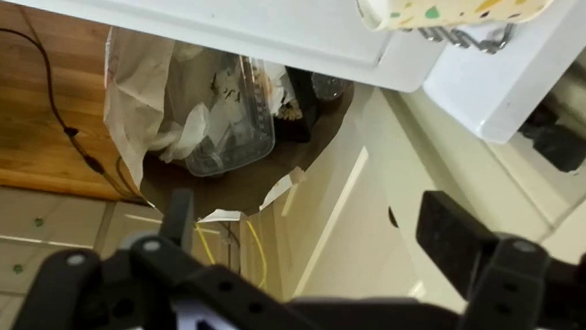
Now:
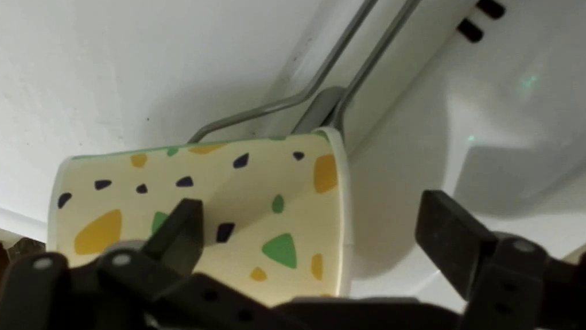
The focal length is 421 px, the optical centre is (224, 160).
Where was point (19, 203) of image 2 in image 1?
[277, 28]
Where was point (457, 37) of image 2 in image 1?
out of view
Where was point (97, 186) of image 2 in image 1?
out of view
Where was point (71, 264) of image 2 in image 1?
on the gripper
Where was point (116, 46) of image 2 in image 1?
out of view
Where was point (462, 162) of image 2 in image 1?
out of view
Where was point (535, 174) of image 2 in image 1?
out of view
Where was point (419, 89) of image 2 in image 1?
out of view
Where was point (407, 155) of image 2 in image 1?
out of view
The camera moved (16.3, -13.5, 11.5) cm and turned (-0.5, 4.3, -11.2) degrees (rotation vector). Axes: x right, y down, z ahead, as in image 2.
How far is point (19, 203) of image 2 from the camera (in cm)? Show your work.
Match in image 1: (277, 28)
Lens distortion: small
Without the rotation = (277, 28) rotated by (0.5, -4.3, 11.2) degrees = (270, 35)
Disparity in x = 270 − 19 = 251 px
Pixels from centre = 270 − 224 = 46 px
Depth = (focal length × move right − pixels from centre × move ahead) ÷ disparity = (421 × 16.3 − 46 × 11.5) ÷ 251 = (6862.3 − 529) ÷ 251 = 6333.3 ÷ 251 = 25.2 cm
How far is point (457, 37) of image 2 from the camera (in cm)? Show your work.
Match in image 1: out of view, so can't triangulate
Depth by eye ≈ 17.6 cm
